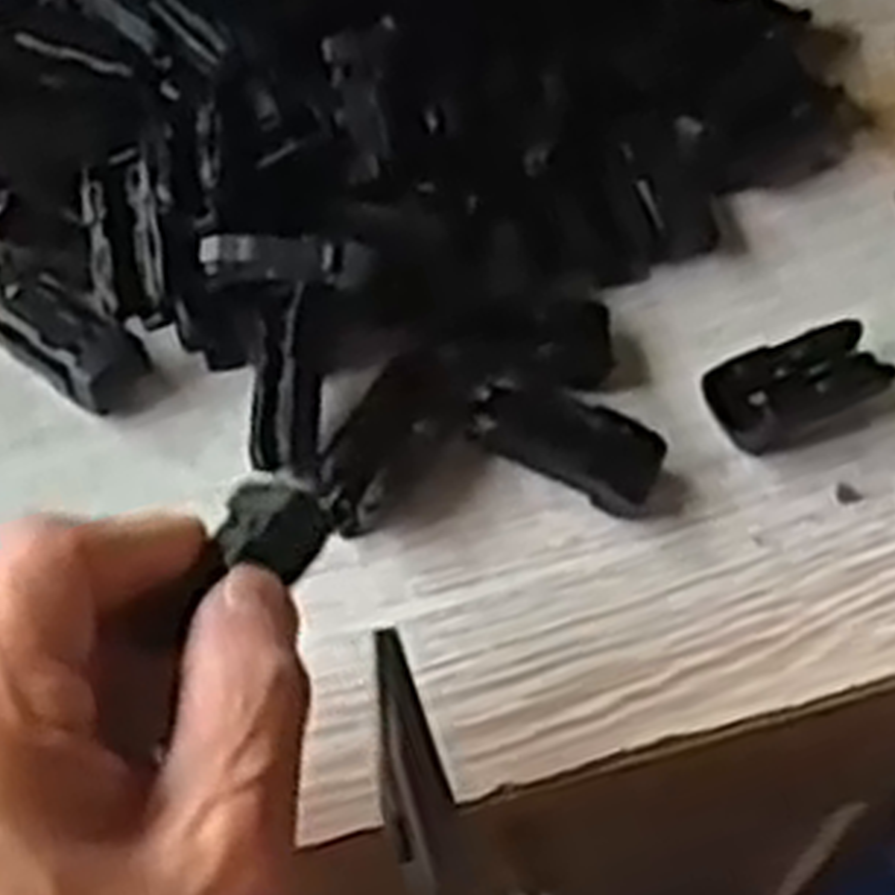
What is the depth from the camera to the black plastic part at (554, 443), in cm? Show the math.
Edges: (481, 396), (661, 487)
Actual span across the line of sight ~ 5.0 cm
Span in pixels = sqrt((661 - 481)**2 + (487 - 396)**2) = 202 px
Focal length ~ 1780 px
Distance from the camera = focal length * actual span / span in pixels = 1780 * 5.0 / 202 = 44.1 cm
